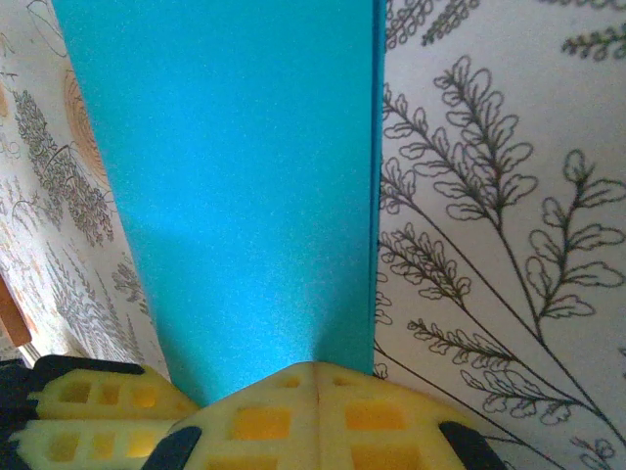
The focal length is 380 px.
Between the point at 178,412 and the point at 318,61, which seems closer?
the point at 318,61

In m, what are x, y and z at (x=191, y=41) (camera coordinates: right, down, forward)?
(-0.026, -0.040, 0.079)

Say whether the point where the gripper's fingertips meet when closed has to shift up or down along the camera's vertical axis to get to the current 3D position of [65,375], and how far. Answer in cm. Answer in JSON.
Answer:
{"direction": "down", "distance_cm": 1.8}

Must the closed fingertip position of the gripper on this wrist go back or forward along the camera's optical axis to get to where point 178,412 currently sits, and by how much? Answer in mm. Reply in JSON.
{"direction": "forward", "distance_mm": 58}

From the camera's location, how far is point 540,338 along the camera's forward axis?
0.05 m

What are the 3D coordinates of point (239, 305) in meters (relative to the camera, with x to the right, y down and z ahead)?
(-0.021, 0.020, 0.106)

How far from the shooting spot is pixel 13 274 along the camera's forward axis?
0.37 m

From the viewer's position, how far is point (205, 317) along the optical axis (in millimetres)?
123

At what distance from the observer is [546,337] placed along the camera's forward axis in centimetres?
5.3

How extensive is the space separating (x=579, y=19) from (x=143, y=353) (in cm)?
20.0

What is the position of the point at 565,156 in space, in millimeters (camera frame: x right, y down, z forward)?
(29, -9, 44)

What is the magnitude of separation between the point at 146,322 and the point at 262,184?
11.4 centimetres

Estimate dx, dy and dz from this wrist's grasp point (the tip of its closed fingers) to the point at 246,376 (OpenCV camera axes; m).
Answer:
(-0.023, 0.009, 0.026)

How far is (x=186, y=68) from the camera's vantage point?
8.4 cm

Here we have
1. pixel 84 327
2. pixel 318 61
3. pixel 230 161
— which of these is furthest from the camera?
pixel 84 327

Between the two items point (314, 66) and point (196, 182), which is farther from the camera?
point (196, 182)

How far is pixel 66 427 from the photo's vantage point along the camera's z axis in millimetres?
126

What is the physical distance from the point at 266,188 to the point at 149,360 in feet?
0.47

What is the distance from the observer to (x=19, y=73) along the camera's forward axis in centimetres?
15.2

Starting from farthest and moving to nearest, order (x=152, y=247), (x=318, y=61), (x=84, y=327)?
(x=84, y=327), (x=152, y=247), (x=318, y=61)

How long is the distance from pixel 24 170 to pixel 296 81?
205 millimetres

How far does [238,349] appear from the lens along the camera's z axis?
116 millimetres

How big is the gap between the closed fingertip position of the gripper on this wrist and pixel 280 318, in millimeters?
18

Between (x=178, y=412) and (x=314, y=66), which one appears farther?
(x=178, y=412)

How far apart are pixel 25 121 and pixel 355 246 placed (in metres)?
0.18

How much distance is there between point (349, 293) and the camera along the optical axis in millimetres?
76

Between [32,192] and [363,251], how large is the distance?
216 mm
